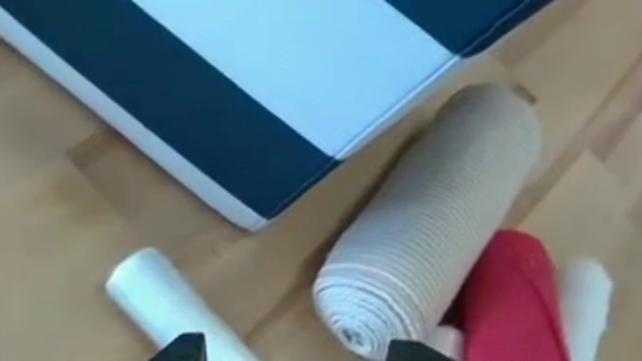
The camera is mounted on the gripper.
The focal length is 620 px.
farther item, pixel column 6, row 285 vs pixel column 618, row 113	pixel column 618, row 113
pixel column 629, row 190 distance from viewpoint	41.8 cm
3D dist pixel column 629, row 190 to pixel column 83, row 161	33.4 cm
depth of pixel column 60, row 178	26.8 cm
